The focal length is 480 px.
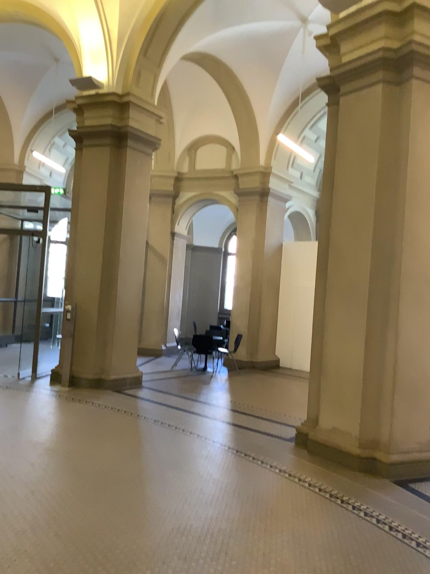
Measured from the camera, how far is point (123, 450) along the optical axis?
4.68m

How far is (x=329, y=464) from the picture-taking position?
4.78 meters

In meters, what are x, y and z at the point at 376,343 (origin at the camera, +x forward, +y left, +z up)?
(4.82, -1.64, -0.63)

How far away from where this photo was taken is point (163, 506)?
11.7 feet

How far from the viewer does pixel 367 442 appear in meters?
4.84

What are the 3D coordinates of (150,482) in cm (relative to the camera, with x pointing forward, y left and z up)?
(400, 54, -168)

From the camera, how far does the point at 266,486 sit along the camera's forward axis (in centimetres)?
411

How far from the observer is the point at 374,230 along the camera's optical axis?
4.92 meters

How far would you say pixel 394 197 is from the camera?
190 inches

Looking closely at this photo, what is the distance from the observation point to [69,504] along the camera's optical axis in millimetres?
3479

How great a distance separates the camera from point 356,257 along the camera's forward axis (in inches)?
197

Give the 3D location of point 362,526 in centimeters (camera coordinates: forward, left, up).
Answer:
(350, -109, -181)

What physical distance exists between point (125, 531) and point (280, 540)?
40.8 inches

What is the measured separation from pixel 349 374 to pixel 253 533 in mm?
2158
